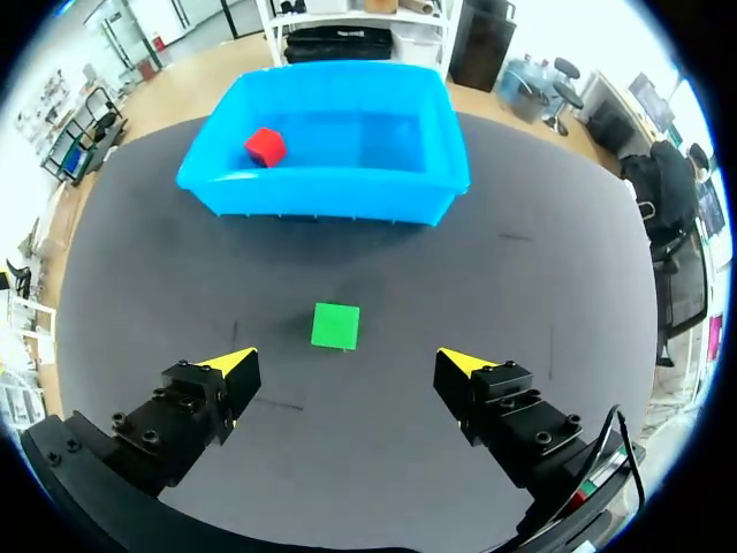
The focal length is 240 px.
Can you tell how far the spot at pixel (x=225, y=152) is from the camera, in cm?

Approximately 20.6 centimeters.

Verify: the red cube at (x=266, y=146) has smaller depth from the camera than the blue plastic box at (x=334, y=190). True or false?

False

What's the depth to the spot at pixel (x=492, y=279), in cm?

It's roughly 19.5 centimeters from the lens.

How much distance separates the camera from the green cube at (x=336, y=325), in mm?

162 millimeters from the camera.

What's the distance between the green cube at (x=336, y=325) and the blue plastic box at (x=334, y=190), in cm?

~9.5 centimeters

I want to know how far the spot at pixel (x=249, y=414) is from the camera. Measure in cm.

The camera is 16.9 centimeters from the spot at pixel (x=249, y=414).

